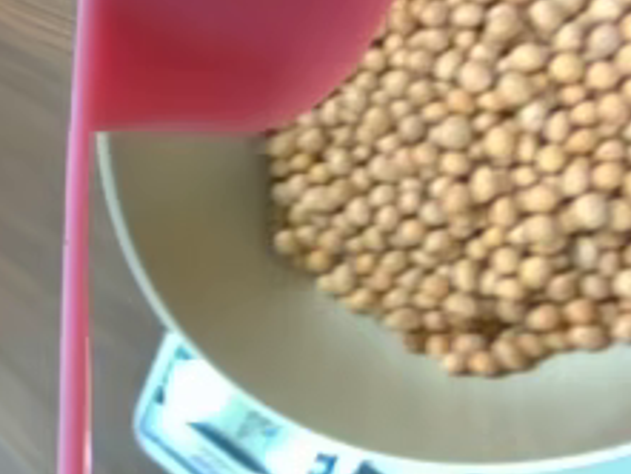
Which is at a greater distance from the camera, the surface at [521, 272] or the surface at [149, 369]?

the surface at [149, 369]

Tell me if the surface at [555, 135] is beyond 10 centimetres from the camera. (Y/N)

Y

Guess how far the surface at [178, 472] is from the lens.

Roughly 31.0 centimetres.

So how far away from us is the surface at [423, 92] in this picture?

Somewhere near 23.6 centimetres.

what is distance of the surface at [121, 207] to the camera

The camera is 22.2 centimetres from the surface at [121, 207].

Find the distance between the surface at [412, 266] and the camera.

Depth: 23.8 centimetres.

